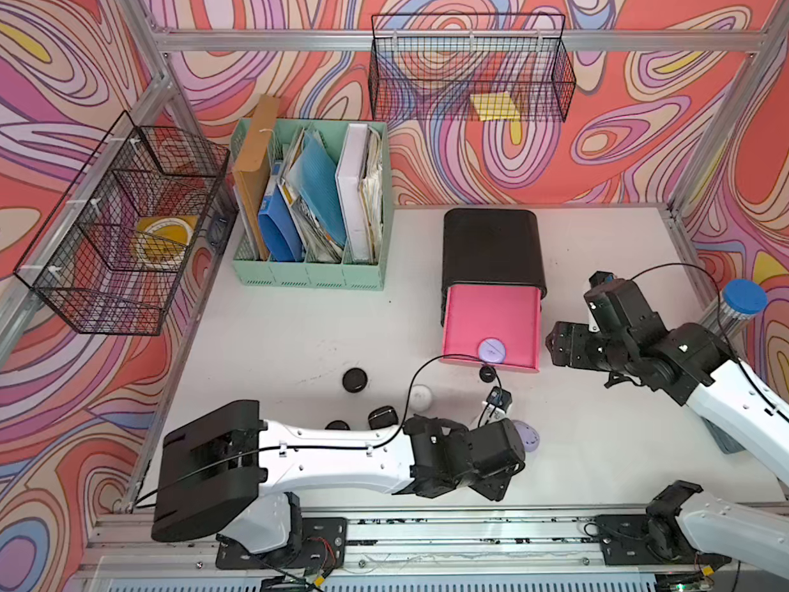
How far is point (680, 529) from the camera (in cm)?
63.6
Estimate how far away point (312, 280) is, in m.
1.048
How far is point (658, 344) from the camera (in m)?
0.537
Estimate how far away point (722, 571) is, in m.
0.716
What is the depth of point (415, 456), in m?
0.546
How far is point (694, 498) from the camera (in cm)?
64.9
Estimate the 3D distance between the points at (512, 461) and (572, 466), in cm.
32.1
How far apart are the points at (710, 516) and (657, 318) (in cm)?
27.0
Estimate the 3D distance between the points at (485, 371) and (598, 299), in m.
0.299
